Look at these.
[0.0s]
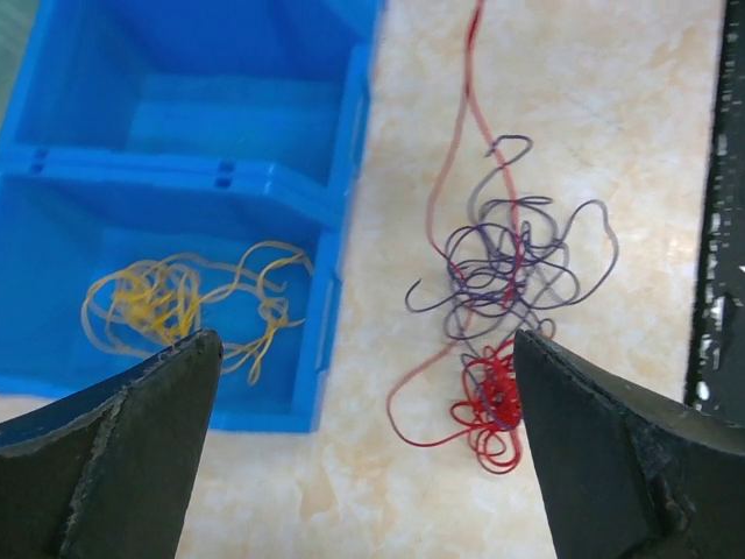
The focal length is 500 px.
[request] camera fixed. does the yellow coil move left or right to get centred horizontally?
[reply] right
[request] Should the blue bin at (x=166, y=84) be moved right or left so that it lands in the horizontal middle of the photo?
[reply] right
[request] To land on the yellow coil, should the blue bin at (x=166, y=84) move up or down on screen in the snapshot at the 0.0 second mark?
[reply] down
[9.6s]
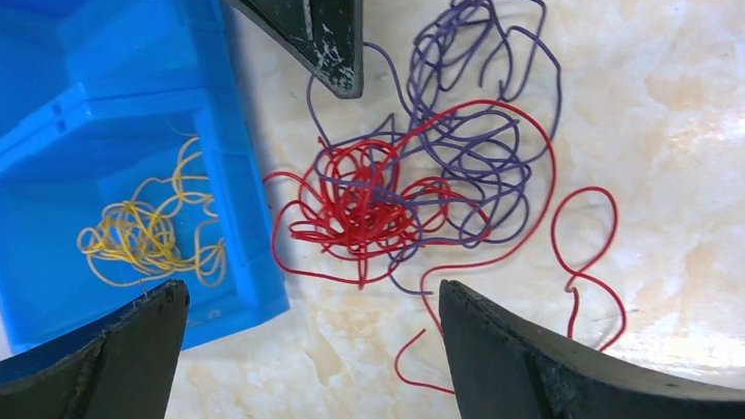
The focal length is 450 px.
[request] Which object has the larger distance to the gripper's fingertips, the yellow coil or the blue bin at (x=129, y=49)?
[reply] the blue bin
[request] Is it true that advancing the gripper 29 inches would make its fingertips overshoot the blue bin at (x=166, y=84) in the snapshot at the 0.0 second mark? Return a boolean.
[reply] true
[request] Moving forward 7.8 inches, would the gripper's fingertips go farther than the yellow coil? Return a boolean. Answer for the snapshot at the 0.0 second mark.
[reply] true
